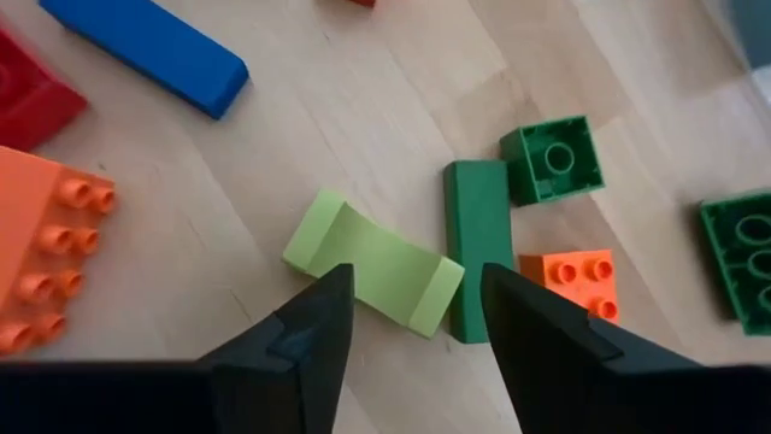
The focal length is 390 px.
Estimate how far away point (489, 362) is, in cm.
17.2
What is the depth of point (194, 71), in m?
0.150
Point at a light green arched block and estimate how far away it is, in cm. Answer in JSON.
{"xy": [375, 265], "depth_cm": 15.8}
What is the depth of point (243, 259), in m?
0.160
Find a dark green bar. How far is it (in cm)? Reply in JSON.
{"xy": [475, 246], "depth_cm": 16.0}
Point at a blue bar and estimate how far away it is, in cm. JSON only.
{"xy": [143, 48], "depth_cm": 14.8}
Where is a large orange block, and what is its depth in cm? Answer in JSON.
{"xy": [43, 261], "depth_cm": 12.6}
